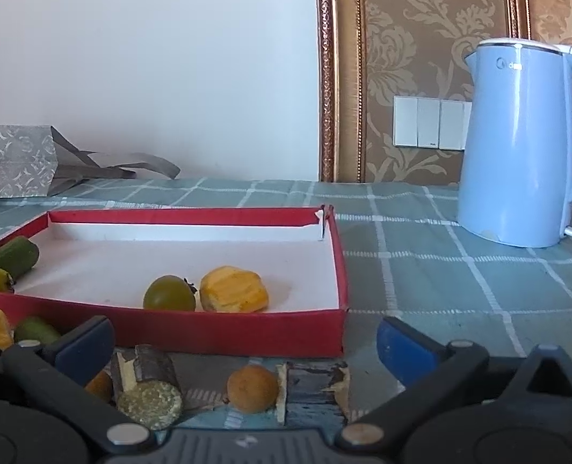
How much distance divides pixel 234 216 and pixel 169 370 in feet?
0.77

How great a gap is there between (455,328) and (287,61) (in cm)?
64.9

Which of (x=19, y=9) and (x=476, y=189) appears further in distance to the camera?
(x=19, y=9)

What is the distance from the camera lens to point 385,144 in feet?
2.29

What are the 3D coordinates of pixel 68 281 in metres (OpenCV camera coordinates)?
(-0.191, 0.046, 0.315)

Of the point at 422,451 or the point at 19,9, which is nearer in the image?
the point at 422,451

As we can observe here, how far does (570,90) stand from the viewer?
0.35 m

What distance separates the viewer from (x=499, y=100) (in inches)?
15.52

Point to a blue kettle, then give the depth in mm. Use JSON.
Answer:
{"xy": [521, 146], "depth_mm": 388}

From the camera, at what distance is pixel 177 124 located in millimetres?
821

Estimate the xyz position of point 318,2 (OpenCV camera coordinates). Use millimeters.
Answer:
(66, -401, 623)

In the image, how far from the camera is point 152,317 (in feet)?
0.74

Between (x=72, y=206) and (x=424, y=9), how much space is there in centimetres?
67.8

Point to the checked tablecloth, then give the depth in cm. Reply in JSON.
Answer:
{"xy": [472, 285], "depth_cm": 32.7}

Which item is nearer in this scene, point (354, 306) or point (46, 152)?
point (354, 306)

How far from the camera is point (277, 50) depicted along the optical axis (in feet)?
2.46

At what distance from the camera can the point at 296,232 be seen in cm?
40.2

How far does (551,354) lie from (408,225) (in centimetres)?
40.3

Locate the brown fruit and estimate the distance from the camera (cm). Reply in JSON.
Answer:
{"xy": [252, 390], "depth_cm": 19.0}

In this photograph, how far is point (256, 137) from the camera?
0.81 m

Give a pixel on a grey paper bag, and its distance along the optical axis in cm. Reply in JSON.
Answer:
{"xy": [0, 162], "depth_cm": 54.9}
